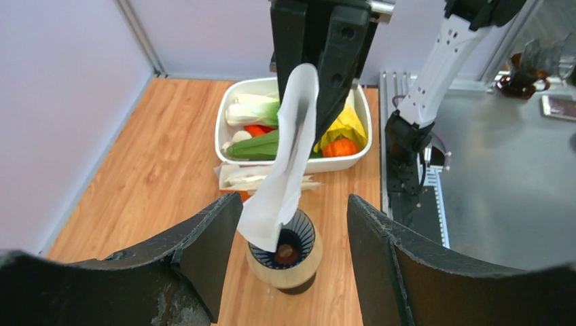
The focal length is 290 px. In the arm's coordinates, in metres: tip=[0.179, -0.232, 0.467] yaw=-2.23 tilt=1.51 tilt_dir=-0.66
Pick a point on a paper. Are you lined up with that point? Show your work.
Paper: at (270, 206)
Spot straight below the gripper: (317, 324)
Error right in the picture: about -0.018 m
Error up in the picture: about 0.019 m
Picture right, in the arm's axes = (cos(yaw), sin(yaw)) = (cos(-2.23), sin(-2.23)) = (-0.612, -0.790)
Picture up, in the arm's axes = (-sin(yaw), cos(yaw)) = (0.790, -0.612)
Move = error right * picture right + error up * picture up = -0.018 * (-0.612, -0.790) + 0.019 * (0.790, -0.612) = (0.026, 0.003) m
Goal = tip + move = (0.179, -0.232) + (0.026, 0.003) = (0.205, -0.229) m
Length of the move = sqrt(0.026^2 + 0.003^2) = 0.026 m
Lined up (within 0.02 m)? 0.026 >= 0.02, so no
